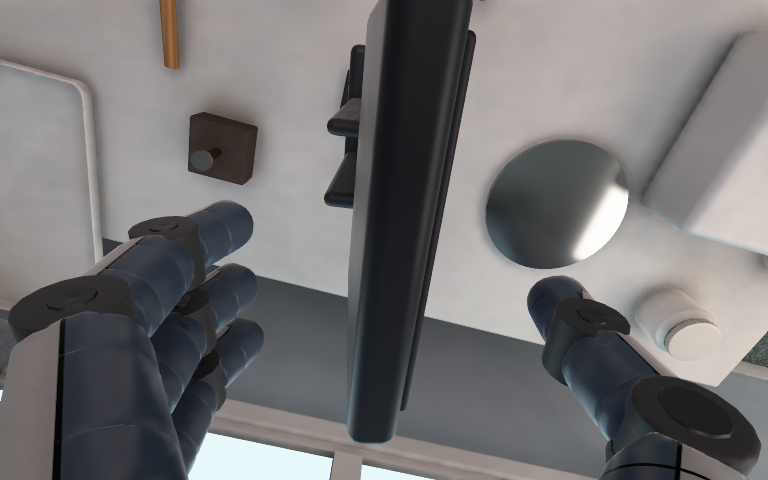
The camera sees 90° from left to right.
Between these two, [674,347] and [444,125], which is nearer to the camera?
[444,125]

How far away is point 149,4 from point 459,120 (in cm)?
68.6

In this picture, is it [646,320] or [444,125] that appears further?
[646,320]

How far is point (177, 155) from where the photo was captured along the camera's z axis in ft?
2.361

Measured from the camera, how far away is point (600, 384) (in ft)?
0.303

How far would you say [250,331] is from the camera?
0.449ft

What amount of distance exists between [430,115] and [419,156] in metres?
0.016

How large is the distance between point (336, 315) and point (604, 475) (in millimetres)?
1351

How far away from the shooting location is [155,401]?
2.14 inches

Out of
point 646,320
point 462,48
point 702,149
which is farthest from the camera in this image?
point 646,320

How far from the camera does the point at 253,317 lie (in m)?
1.266

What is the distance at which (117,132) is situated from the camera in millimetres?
705

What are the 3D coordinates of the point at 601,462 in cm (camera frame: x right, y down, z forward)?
(63.5, 64.9, 112.1)

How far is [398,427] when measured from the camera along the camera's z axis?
1.043 metres

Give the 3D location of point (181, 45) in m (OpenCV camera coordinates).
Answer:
(-0.336, -0.323, 0.637)

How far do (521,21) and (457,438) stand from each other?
3.292 ft

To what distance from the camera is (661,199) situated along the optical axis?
2.173 ft

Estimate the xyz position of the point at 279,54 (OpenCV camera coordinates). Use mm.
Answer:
(-173, -308, 637)

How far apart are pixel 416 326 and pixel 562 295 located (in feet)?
0.344

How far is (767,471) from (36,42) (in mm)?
2238

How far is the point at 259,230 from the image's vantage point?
2.567 feet

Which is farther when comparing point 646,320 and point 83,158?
point 646,320

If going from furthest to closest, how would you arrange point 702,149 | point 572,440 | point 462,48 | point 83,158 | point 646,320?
point 572,440 > point 646,320 > point 83,158 > point 702,149 > point 462,48
